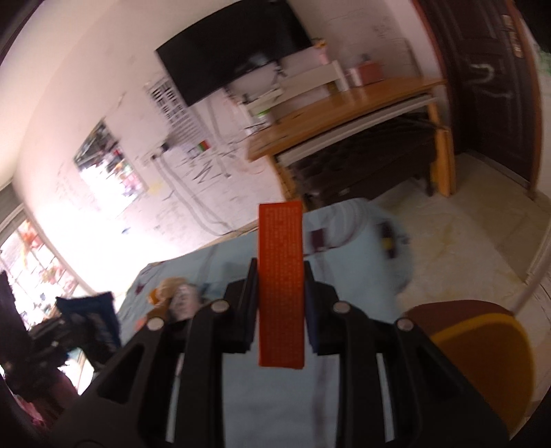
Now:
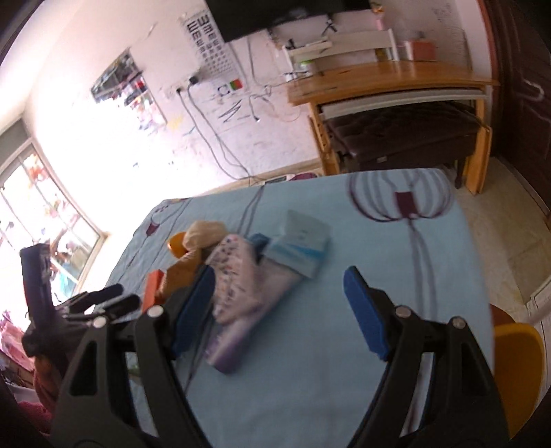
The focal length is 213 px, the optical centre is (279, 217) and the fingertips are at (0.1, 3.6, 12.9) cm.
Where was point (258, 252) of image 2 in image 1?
[201, 295]
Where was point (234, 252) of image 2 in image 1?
[186, 297]
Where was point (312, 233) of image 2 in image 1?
[238, 277]
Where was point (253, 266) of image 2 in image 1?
[199, 306]
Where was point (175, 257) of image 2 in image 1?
[155, 307]
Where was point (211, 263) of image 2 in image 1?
[173, 307]
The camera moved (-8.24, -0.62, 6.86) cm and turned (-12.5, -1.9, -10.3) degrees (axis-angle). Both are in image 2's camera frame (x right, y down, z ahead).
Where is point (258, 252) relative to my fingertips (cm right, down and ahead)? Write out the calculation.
In image 1: (201, 295)
Lens distortion: too large to triangulate
Depth ≈ 20.9 cm
Right of the camera = (x − centre x) × depth ÷ focal length = (258 − 279) × 20.9 ÷ 213 = -2.1 cm
Down from the camera = (y − centre y) × depth ÷ focal length = (252 − 217) × 20.9 ÷ 213 = 3.4 cm
Offset = (right, down, depth) − fingertips = (-2.1, 3.4, 20.9) − (0.1, 3.6, 12.9) = (-2.2, -0.2, 8.0) cm
Between the fingers? no
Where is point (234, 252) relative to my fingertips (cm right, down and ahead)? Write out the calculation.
In image 1: (186, 297)
Lens distortion: too large to triangulate
Depth ≈ 18.8 cm
Right of the camera ≈ -4.1 cm
Down from the camera ≈ 3.2 cm
Offset = (right, down, depth) − fingertips = (-4.1, 3.2, 18.8) − (0.1, 3.6, 12.9) = (-4.2, -0.4, 5.9) cm
Between the fingers? no
